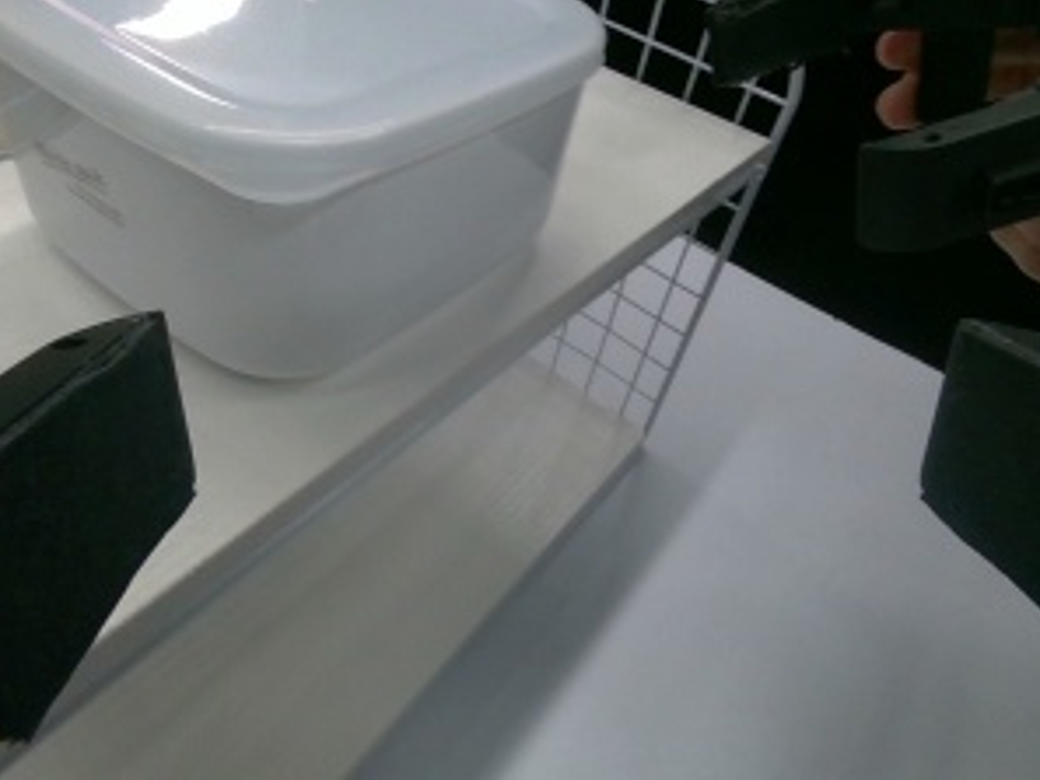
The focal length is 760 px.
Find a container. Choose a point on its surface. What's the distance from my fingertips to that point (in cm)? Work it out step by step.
Where the fingertips would meet: at (572, 374), depth ≈ 11.2 cm
Container: at (292, 134), depth ≈ 12.6 cm
Ahead = object depth - fingertip depth = 12.6 - 11.2 = 1.4 cm
Right of the fingertips ≈ -4.5 cm
Down from the fingertips ≈ -3.9 cm
Total distance = √(ahead² + right² + down²) = √(1.4² + (-4.5)² + (-3.9)²) = 6.1 cm
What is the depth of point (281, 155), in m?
0.13
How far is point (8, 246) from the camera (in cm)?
19.2
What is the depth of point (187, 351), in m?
0.17
